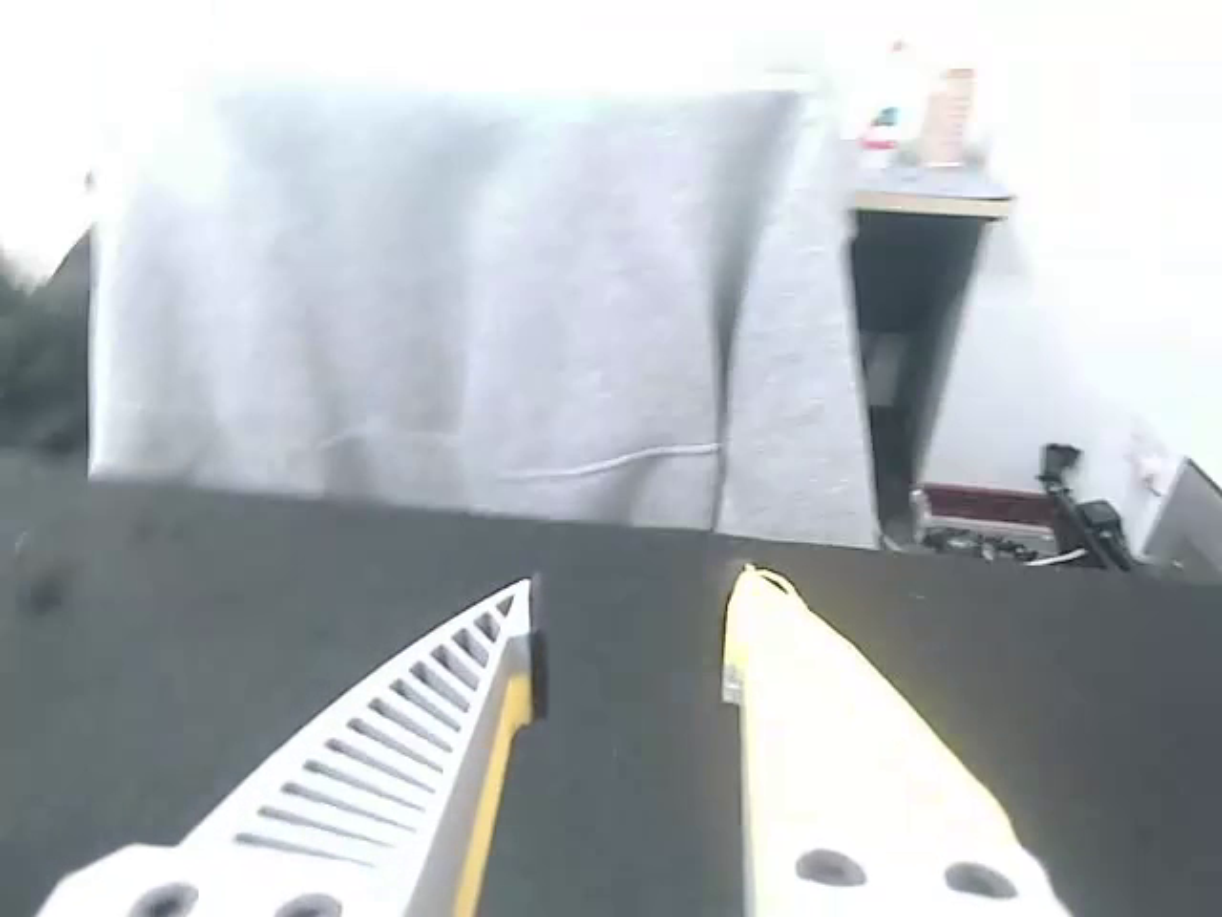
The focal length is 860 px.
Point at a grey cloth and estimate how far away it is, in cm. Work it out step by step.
Position in the image: (527, 304)
Endpoints: (95, 307), (851, 318)
Size in the image = √((851 − 95)² + (318 − 307)²) = 756 px
Physical size ≈ 45.8 cm
Distance = focal length × physical size / size in the image = 860 × 45.8 / 756 = 52.1 cm
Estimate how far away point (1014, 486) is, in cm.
136.5
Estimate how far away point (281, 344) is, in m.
0.529
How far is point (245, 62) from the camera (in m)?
0.467
